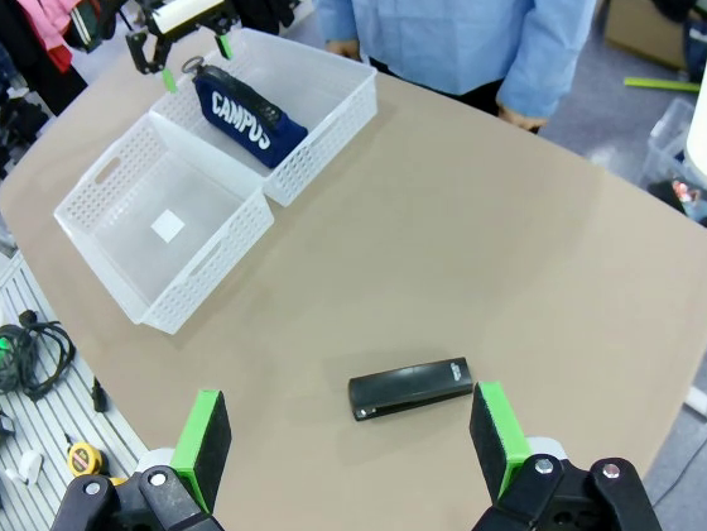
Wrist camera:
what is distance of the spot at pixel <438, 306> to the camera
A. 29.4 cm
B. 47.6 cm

B. 47.6 cm

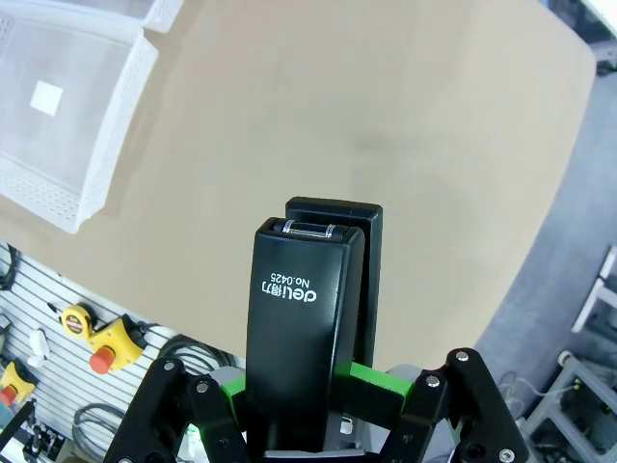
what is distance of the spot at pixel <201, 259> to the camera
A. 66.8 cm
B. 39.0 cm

B. 39.0 cm

